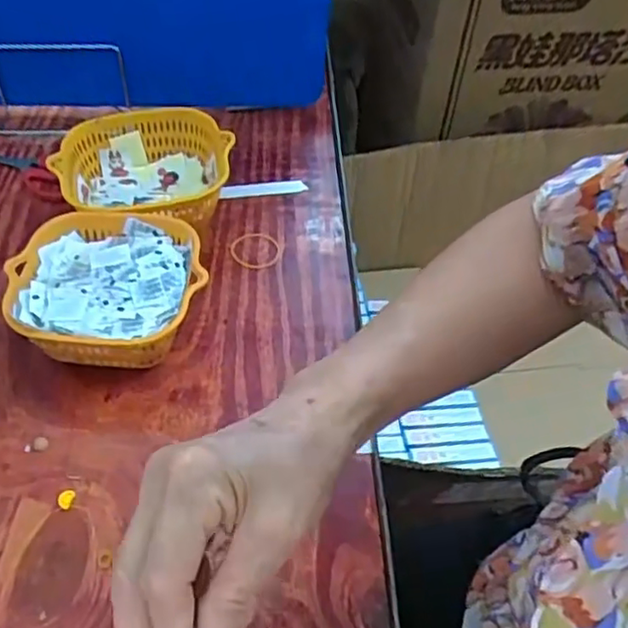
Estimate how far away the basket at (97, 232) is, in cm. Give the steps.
Opposite edges: (5, 274), (209, 274)
Real size ≈ 16.1 cm
Size in pixels = 209 - 5 = 204 px
Focal length ≈ 650 px
Depth = focal length * real size / size in pixels = 650 * 16.1 / 204 = 51.3 cm
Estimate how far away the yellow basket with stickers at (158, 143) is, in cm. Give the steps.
Opposite edges: (47, 156), (227, 180)
Real size ≈ 17.0 cm
Size in pixels = sqrt((227 - 47)^2 + (180 - 156)^2) = 182 px
Depth = focal length * real size / size in pixels = 650 * 17.0 / 182 = 60.7 cm
